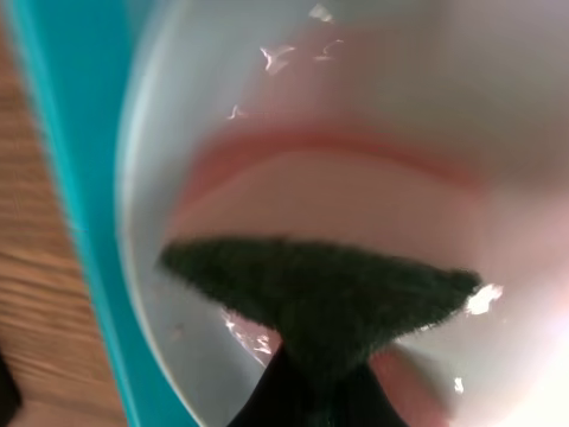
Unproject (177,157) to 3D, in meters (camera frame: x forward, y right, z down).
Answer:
(0.087, -0.023, -0.012)

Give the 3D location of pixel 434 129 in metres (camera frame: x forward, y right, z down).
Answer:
(0.068, 0.027, -0.015)

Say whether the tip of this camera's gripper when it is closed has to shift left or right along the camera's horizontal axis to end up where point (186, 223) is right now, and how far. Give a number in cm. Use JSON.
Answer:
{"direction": "left", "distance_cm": 3.0}

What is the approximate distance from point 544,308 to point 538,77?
47mm

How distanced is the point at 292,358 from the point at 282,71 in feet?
0.181

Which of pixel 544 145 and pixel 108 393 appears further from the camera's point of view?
pixel 108 393

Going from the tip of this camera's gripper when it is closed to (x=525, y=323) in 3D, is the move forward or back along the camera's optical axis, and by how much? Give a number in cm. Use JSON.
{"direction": "back", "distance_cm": 1.7}

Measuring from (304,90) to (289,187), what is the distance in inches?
0.74

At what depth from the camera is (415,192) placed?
7.3 cm

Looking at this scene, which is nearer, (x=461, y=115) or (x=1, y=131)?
(x=461, y=115)

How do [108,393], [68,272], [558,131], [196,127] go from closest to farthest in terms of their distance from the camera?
1. [558,131]
2. [196,127]
3. [68,272]
4. [108,393]

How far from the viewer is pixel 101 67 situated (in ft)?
0.269

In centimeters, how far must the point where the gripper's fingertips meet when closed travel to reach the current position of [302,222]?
3.7

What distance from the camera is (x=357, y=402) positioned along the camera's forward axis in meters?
0.060

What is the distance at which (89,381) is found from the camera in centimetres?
15.4

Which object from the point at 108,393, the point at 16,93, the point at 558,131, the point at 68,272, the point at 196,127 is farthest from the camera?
the point at 108,393

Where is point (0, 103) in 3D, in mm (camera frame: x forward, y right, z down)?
(105, -73, -28)

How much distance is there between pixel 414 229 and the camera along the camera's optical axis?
74 millimetres

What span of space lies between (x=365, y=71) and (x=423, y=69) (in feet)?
0.033

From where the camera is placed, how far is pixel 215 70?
7.5 centimetres

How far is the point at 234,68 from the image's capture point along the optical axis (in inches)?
2.92

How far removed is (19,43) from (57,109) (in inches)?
1.18

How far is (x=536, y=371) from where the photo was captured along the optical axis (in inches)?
3.24

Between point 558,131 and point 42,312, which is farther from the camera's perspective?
point 42,312

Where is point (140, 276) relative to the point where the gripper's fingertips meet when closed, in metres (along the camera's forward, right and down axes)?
(0.004, -0.043, -0.018)

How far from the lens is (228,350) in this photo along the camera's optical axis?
4.12 inches

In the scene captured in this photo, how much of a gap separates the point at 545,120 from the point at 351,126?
1.32 inches
